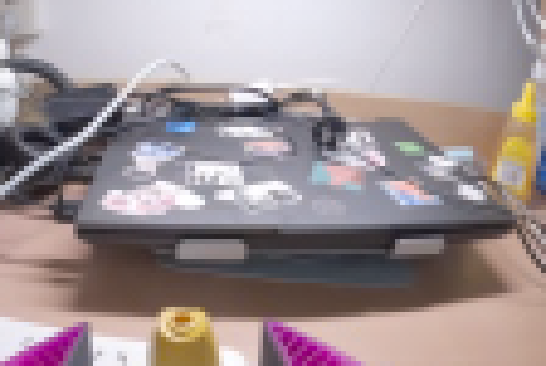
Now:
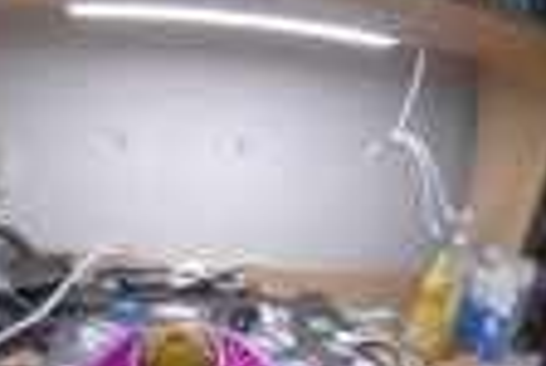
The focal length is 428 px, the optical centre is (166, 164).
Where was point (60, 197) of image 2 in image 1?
[99, 36]
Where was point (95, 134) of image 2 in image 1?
out of view
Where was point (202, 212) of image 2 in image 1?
[258, 41]
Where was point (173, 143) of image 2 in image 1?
out of view
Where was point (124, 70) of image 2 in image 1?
out of view
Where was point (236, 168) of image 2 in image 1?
out of view
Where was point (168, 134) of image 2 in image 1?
out of view
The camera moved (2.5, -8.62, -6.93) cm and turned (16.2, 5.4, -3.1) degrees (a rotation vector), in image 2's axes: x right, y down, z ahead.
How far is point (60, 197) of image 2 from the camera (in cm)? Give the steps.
Same point in image 1: (99, 36)
Lens distortion: too large to triangulate
Depth ≈ 78.8 cm
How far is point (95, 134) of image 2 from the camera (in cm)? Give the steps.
Same point in image 1: out of view, so can't triangulate
Depth ≈ 76.9 cm
